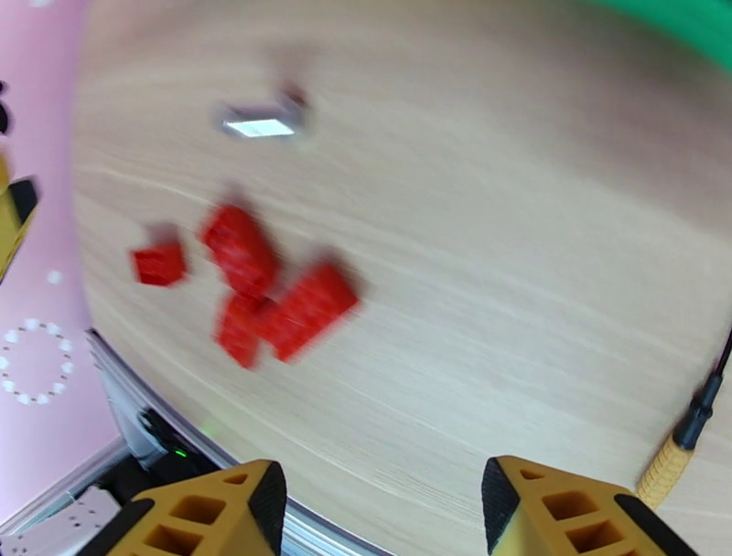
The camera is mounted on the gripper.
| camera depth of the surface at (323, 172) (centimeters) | 19 |
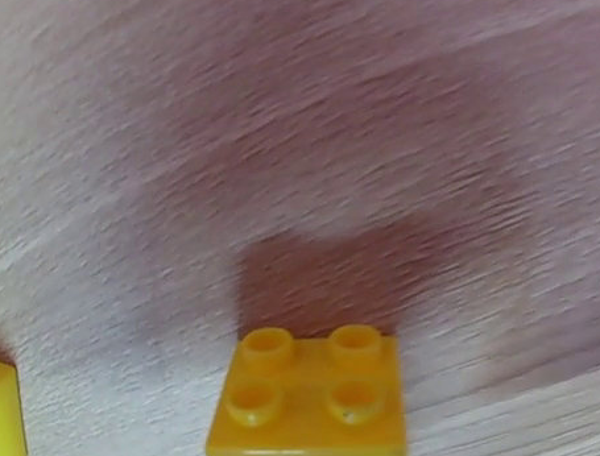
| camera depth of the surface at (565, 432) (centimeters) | 11 |
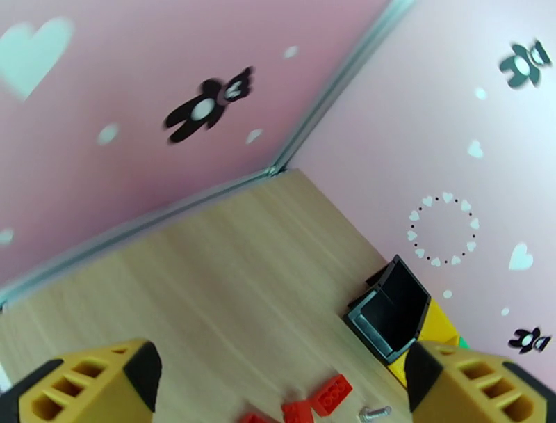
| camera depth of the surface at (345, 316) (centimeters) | 44 |
